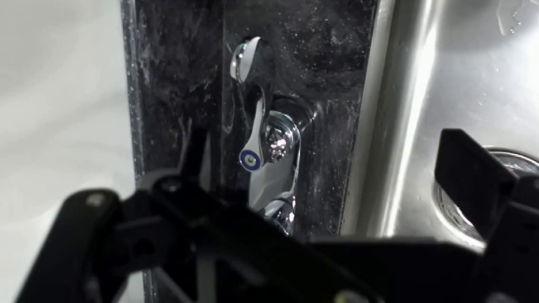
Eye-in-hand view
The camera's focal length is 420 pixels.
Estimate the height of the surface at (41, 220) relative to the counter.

Its height is 7.1 in.

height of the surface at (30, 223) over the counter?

Its height is 7.3 in.

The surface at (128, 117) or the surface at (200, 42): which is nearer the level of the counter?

The surface at (200, 42) is lower.

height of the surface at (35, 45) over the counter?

It's 6.5 in up.

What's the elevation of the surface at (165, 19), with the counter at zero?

It's 3.0 in up.

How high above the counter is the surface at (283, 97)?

Its height is 0.0 in.

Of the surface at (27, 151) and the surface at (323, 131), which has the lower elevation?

The surface at (323, 131) is lower.

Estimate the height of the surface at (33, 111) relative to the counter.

It's 6.8 in up.

